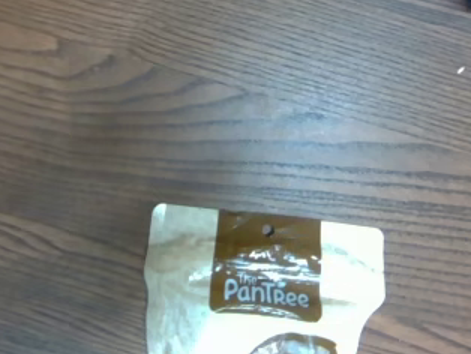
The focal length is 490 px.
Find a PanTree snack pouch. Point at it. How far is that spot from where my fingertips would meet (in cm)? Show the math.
Where the fingertips would meet: at (210, 291), depth ≈ 9.5 cm
PanTree snack pouch: at (267, 287), depth ≈ 31.0 cm
Forward = object depth - fingertip depth = 31.0 - 9.5 = 21.5 cm
Right of the fingertips ≈ 3.4 cm
Down from the fingertips ≈ 7.3 cm
Straight-line distance = sqrt(forward^2 + right^2 + down^2) = sqrt(21.5^2 + 3.4^2 + 7.3^2) = 23.0 cm
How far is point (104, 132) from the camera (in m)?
0.33
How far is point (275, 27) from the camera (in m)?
0.34
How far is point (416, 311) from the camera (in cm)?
32.8
